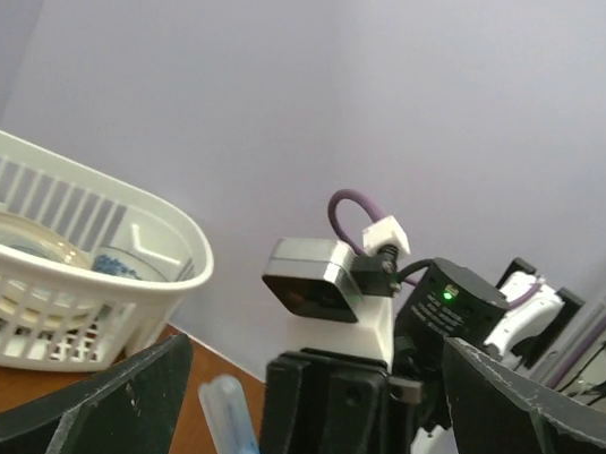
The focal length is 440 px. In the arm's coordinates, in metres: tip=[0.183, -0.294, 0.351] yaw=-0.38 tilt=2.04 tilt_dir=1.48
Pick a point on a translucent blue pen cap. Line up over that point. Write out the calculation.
Translucent blue pen cap: pixel (222, 396)
Going straight down, the gripper lands at: (255, 442)
Offset right in the image ≈ -0.019 m
Offset up in the image ≈ -0.004 m
Image right, in the arm's axes = (cos(yaw), sin(yaw)) = (cos(-0.38), sin(-0.38)) = (0.929, -0.371)
Image up, in the arm's axes = (-sin(yaw), cos(yaw)) = (0.371, 0.929)
Move = offset right · image right + offset up · image up = -0.019 · (0.929, -0.371) + (-0.004) · (0.371, 0.929) = (-0.019, 0.003) m
New position = tip + move = (0.183, -0.294) + (-0.019, 0.003) = (0.164, -0.291) m
Length of the move = √((-0.019)² + 0.003²) = 0.019 m
Lined up before moving (within 0.02 m)? 0.019 < 0.02, so yes
